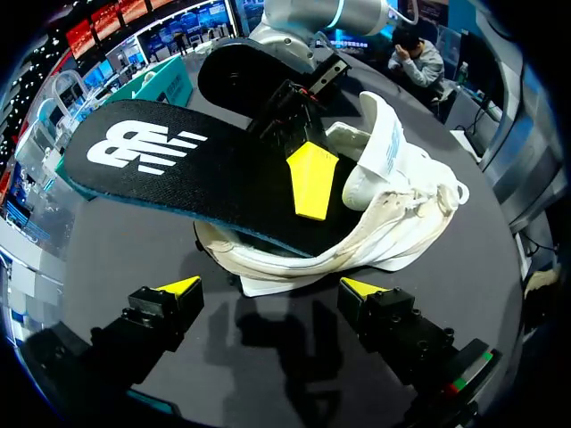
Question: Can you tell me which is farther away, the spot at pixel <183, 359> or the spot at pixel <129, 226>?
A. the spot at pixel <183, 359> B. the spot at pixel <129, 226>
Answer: B

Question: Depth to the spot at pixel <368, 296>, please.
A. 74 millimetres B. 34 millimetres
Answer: A

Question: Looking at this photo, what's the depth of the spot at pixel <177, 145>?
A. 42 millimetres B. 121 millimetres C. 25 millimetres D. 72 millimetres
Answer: D

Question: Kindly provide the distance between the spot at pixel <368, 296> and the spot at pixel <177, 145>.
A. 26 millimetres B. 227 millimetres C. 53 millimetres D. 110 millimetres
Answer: D

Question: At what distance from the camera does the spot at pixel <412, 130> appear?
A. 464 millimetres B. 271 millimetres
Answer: B

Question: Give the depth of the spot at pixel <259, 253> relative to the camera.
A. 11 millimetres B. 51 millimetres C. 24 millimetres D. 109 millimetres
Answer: D

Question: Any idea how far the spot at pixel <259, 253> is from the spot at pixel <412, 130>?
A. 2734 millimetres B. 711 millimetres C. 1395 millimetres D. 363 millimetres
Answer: D

